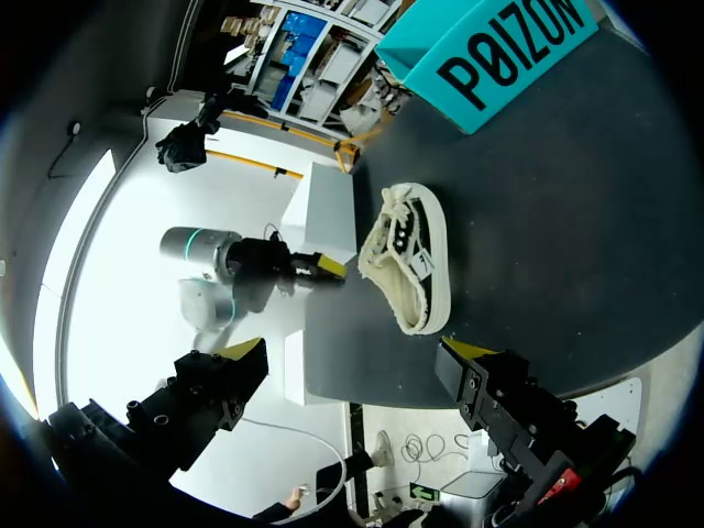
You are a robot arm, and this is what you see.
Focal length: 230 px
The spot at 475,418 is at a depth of 6 centimeters.
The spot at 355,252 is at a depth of 59 centimeters.
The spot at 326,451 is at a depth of 133 centimeters.
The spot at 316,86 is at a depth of 172 centimeters.
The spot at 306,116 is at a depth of 206 centimeters.
